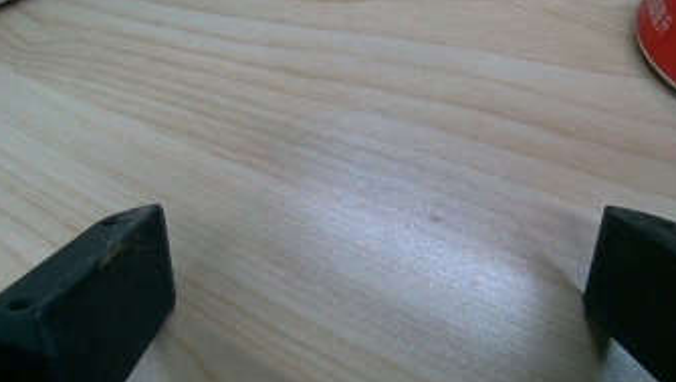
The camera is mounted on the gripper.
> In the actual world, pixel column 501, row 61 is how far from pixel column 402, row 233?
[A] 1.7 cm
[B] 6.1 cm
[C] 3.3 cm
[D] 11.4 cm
B
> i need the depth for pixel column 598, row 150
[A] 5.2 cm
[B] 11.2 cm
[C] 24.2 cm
B
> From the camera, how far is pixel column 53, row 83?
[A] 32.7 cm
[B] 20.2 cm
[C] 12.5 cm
C
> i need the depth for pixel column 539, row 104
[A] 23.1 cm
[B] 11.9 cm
B
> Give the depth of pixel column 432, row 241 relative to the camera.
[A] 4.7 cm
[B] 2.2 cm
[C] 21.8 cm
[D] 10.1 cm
D
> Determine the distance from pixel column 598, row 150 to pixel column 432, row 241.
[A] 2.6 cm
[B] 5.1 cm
B
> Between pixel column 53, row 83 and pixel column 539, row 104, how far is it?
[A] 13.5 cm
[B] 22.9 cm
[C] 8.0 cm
A
